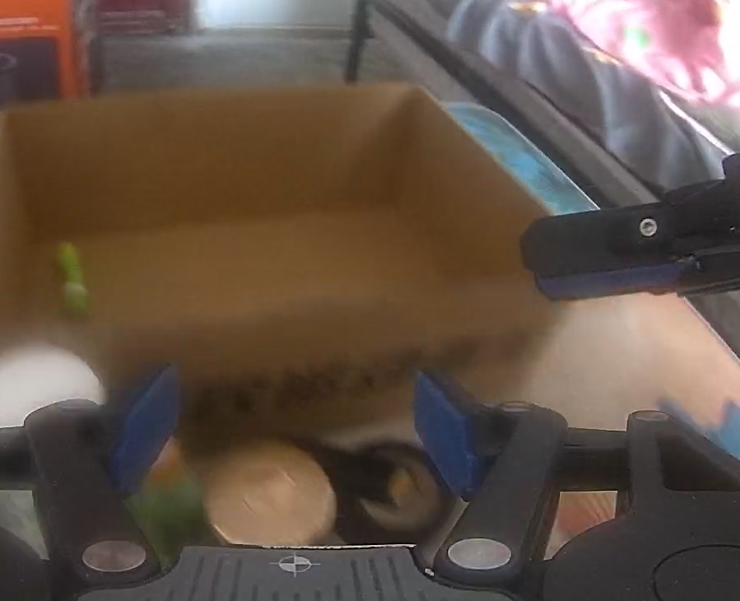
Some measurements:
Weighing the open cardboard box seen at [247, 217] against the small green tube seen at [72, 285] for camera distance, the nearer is the small green tube.
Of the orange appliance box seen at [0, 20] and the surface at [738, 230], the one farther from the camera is the orange appliance box seen at [0, 20].
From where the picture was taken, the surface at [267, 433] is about 12.1 inches away.
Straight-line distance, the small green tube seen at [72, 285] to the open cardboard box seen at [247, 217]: 6.0 inches.
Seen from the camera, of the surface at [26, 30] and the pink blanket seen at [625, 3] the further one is the surface at [26, 30].
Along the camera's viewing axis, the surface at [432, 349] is 12.0 inches out.
